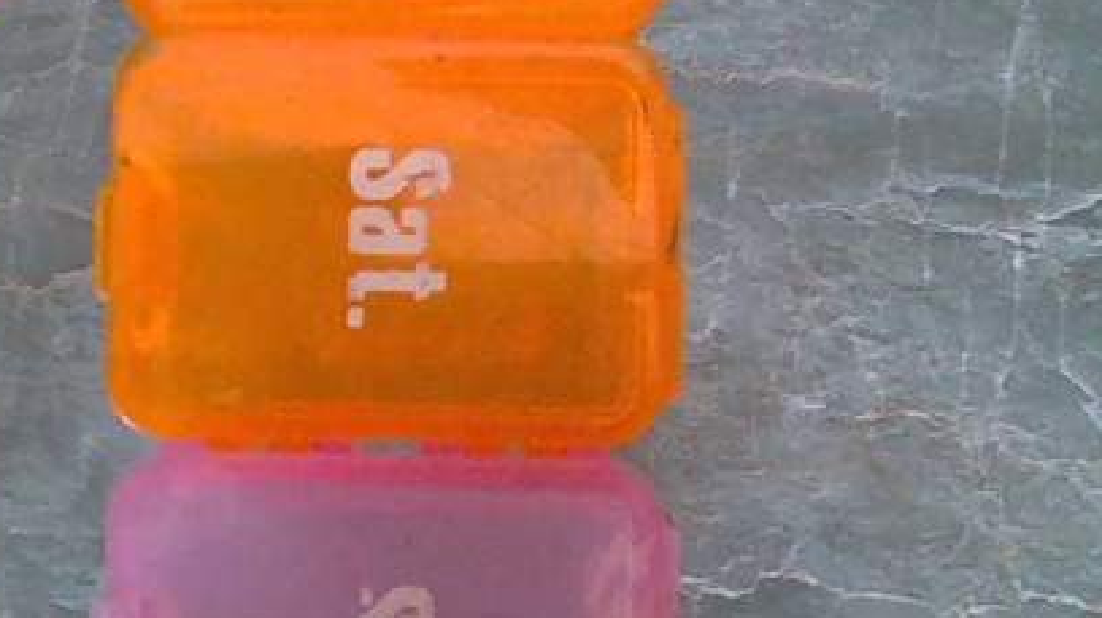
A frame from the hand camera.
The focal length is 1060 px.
how long the pill box at <374, 238> is?
A) 1.9 cm B) 4.0 cm
Answer: B
How wide do my fingers need to spread to hold the pill box at <374, 238>?
A) 8.9 cm B) 4.9 cm C) 1.5 cm D) 2.7 cm
Answer: D
If I'm looking through this camera, how far away is the pill box at <374, 238>?
A) 7.2 cm B) 17.2 cm C) 11.1 cm
Answer: A
